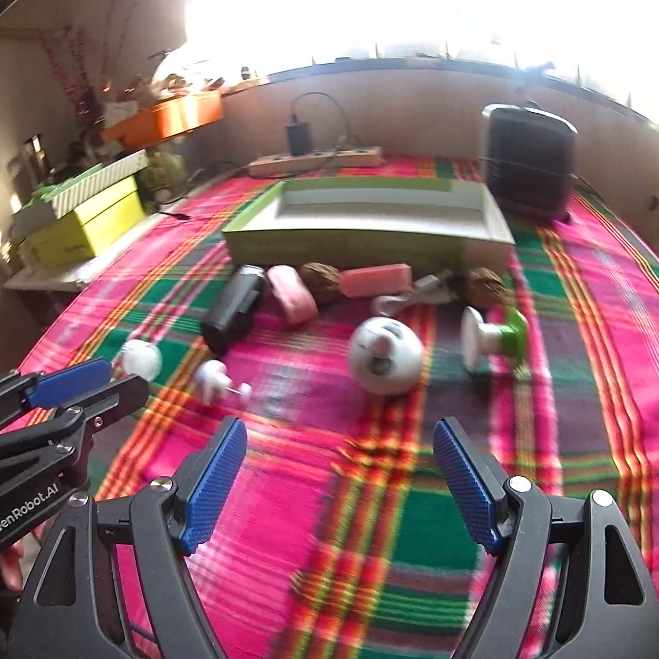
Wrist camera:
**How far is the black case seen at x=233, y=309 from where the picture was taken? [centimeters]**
19.0 cm.

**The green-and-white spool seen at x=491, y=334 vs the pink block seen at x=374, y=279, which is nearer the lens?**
The green-and-white spool.

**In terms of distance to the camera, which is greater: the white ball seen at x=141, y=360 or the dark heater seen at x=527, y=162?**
The dark heater.

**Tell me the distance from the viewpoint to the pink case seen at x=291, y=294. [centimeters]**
19.7 cm.

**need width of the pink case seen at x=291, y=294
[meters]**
0.021 m.

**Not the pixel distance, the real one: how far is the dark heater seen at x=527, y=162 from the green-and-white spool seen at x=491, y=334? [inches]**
10.0 in.

